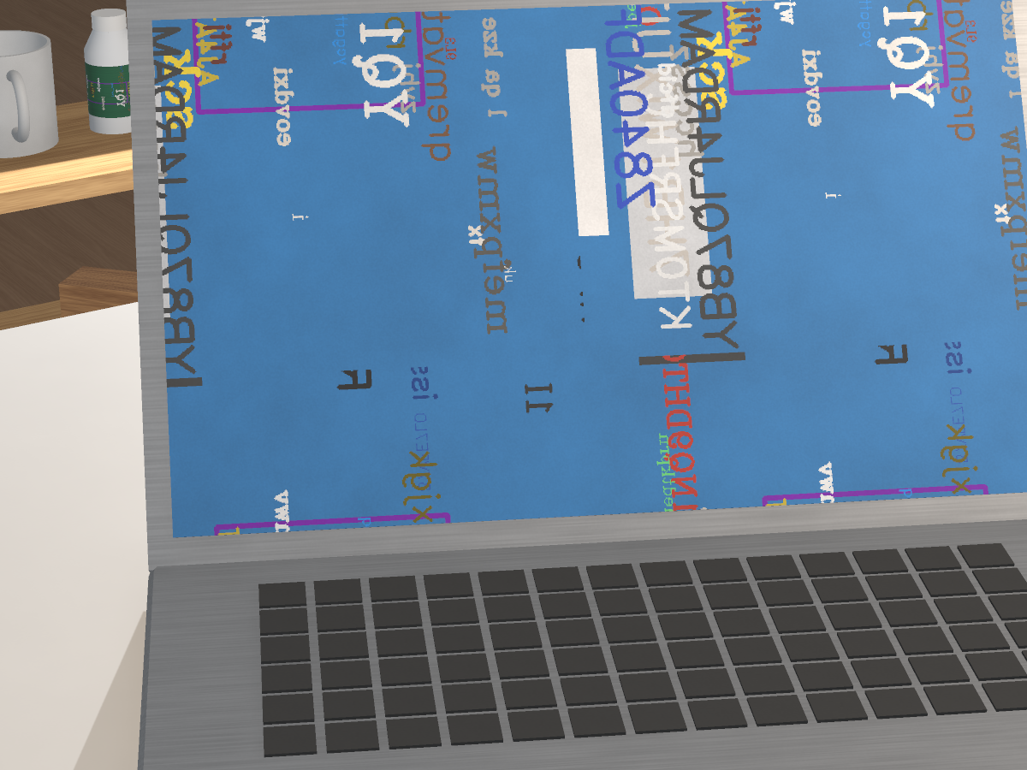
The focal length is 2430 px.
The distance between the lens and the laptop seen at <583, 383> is 87.7cm.
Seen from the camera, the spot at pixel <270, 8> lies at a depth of 89.1cm.
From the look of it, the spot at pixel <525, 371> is 87.6cm from the camera.
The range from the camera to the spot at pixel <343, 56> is 89.0cm.
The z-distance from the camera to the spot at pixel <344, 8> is 89.3cm.
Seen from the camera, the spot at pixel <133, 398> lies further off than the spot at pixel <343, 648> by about 22.2cm.
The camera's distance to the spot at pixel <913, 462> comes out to 88.4cm.
